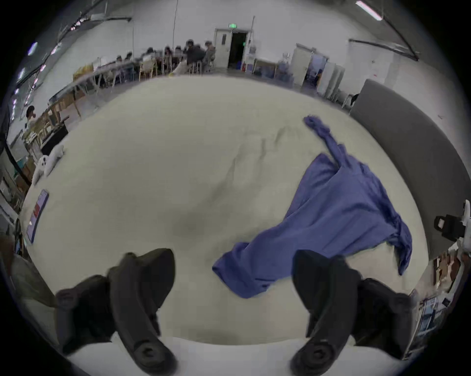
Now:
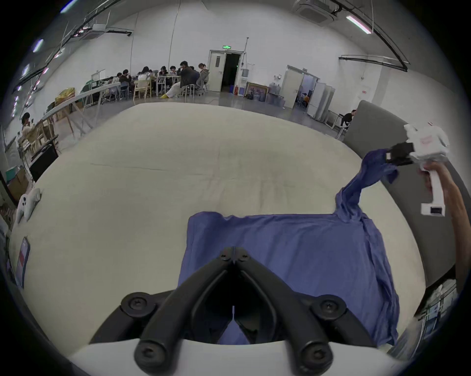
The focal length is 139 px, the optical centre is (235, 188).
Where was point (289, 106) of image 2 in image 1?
[298, 83]
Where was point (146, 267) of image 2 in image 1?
[187, 170]
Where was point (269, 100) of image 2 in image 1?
[278, 76]
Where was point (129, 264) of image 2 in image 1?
[171, 170]
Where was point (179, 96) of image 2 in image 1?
[186, 73]
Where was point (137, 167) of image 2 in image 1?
[170, 114]
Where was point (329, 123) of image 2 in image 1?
[339, 101]
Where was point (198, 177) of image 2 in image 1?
[225, 119]
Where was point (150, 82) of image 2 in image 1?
[156, 62]
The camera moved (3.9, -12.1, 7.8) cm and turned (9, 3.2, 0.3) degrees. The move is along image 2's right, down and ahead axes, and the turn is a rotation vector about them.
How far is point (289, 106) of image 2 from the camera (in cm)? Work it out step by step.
Match in image 1: (298, 83)
Lens distortion: too large to triangulate
Estimated depth ≈ 588.6 cm
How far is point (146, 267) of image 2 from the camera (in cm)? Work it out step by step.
Match in image 1: (187, 170)
Lens distortion: too large to triangulate
Estimated depth ≈ 16.9 cm
